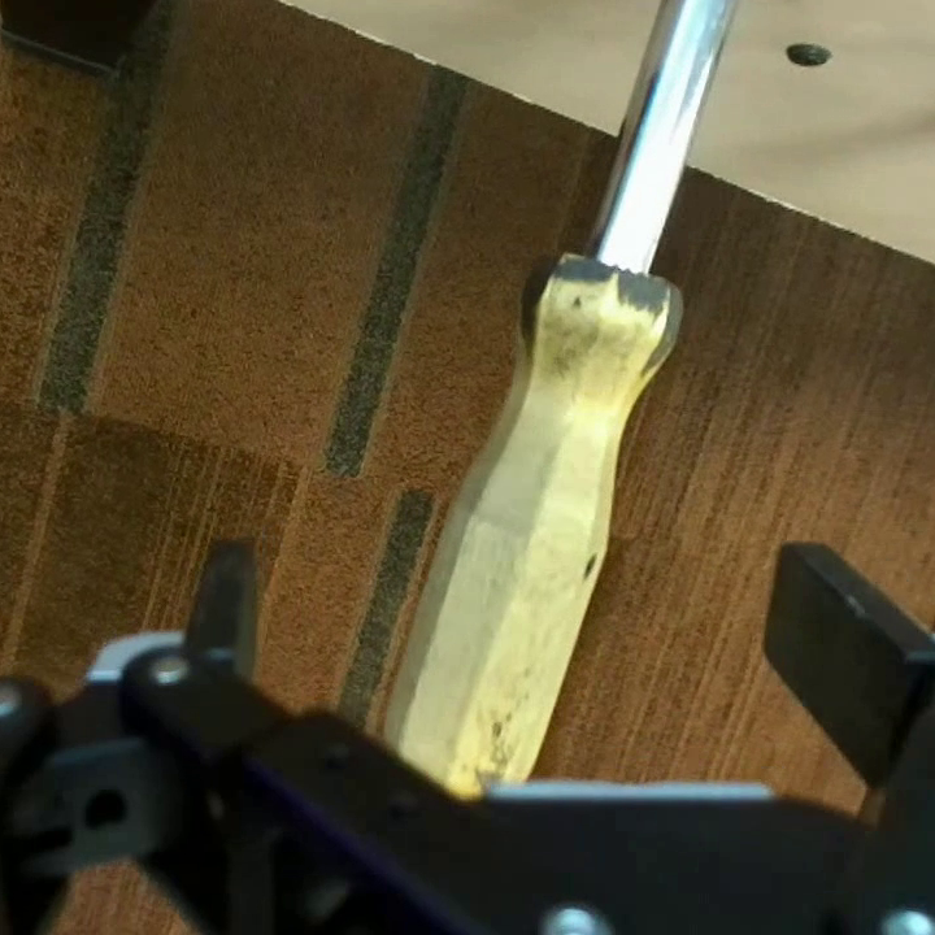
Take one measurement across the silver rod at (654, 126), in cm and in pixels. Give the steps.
True span ≈ 1.5 cm
Opposite edges: (626, 118), (691, 138)
Span in the image = √((691 − 626)² + (138 − 118)²) = 68 px
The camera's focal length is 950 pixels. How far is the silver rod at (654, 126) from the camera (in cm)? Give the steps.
Distance from the camera = focal length × true span / span in the image = 950 × 1.5 / 68 = 21.0 cm
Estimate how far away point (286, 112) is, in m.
1.003
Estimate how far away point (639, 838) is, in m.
0.090
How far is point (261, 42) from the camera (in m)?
0.978
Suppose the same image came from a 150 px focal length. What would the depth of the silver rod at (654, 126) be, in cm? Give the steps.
Distance from the camera = focal length × true span / span in the image = 150 × 1.5 / 68 = 3.3 cm
